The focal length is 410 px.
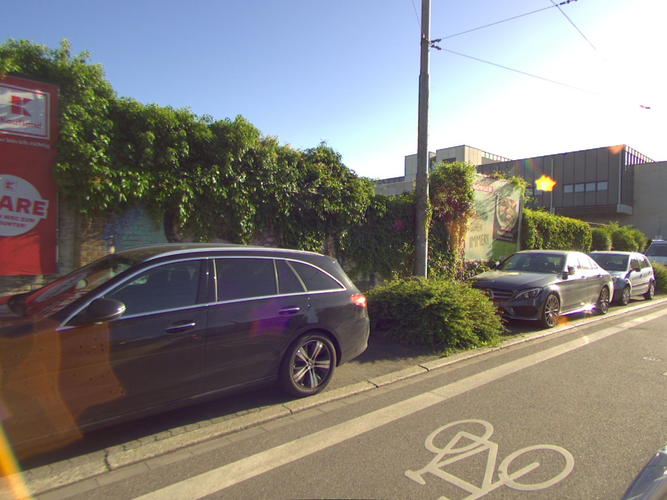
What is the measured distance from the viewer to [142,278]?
330cm

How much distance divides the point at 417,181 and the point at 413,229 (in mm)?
1199

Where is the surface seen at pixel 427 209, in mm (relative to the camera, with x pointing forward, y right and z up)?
(10465, 2379, 981)

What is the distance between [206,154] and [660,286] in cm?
1615

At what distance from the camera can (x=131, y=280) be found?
330cm

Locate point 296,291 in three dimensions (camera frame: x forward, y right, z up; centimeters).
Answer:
(415, -37, -40)

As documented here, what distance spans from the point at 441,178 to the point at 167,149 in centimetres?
772

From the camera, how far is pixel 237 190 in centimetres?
745

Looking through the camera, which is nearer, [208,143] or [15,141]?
[15,141]

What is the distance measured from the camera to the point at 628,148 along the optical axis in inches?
1903

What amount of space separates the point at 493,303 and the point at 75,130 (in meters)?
7.10

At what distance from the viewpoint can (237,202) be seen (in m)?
7.50

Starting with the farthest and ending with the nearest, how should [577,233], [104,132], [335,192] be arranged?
[577,233], [335,192], [104,132]

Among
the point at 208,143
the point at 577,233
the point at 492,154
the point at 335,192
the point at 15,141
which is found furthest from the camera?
the point at 492,154

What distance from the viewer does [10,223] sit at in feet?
18.3

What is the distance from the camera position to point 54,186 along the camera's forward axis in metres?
5.87

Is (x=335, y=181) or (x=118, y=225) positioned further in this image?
(x=335, y=181)

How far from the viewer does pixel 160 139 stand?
684cm

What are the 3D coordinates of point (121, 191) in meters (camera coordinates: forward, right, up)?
(6.23, -3.17, 0.85)

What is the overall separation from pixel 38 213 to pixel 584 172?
59.1 meters

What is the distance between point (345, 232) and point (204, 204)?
3.27m

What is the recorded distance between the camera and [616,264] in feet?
39.0

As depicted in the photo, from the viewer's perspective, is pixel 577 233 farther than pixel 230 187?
Yes
